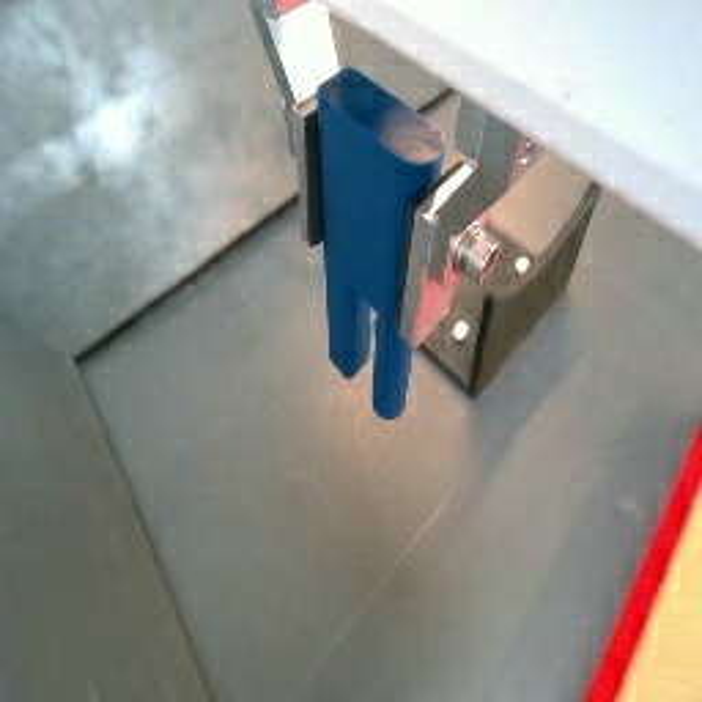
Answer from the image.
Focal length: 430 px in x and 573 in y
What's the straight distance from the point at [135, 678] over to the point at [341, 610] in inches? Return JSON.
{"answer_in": 4.1}
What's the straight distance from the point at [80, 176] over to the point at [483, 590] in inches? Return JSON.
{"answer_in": 14.4}
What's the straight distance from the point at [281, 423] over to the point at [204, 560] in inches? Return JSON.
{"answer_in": 3.2}
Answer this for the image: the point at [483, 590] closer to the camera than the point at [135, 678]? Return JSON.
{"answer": false}
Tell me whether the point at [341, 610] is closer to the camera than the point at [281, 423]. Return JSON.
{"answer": true}
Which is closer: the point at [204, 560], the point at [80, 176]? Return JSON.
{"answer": "point at [204, 560]"}
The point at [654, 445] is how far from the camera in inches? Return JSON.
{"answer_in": 10.7}
